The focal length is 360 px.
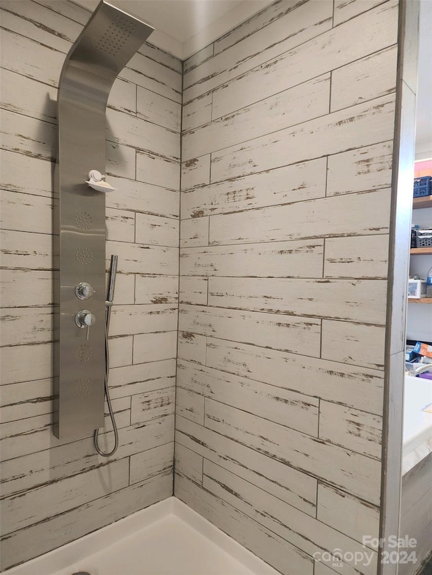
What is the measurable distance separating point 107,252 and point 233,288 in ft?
1.91

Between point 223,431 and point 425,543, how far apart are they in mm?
1064

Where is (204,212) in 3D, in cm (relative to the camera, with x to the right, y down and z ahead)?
(-6, -36, 177)

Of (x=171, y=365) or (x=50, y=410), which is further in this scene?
(x=171, y=365)

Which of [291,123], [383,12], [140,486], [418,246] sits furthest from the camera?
[418,246]

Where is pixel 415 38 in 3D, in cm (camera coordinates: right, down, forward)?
(63, -78, 114)

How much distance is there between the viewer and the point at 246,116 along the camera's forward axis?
155 cm

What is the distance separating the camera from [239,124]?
62.4 inches

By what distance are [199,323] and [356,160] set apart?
101 centimetres

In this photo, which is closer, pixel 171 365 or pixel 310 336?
pixel 310 336

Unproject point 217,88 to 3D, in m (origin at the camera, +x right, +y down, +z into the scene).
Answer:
(0.01, -0.92, 1.69)

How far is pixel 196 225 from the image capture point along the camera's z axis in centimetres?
181

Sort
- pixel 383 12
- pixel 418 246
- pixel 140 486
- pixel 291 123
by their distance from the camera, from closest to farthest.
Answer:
pixel 383 12, pixel 291 123, pixel 140 486, pixel 418 246

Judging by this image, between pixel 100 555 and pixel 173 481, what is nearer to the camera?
pixel 100 555

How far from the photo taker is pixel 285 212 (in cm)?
141

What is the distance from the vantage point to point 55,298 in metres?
1.46

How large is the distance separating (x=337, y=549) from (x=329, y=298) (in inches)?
33.5

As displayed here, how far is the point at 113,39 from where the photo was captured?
1285mm

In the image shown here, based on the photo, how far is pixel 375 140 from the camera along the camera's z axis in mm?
1138

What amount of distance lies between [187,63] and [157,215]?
0.80 meters

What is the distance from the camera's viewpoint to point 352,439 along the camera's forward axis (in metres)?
1.20

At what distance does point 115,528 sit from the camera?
1.69 m

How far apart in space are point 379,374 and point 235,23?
1.54m
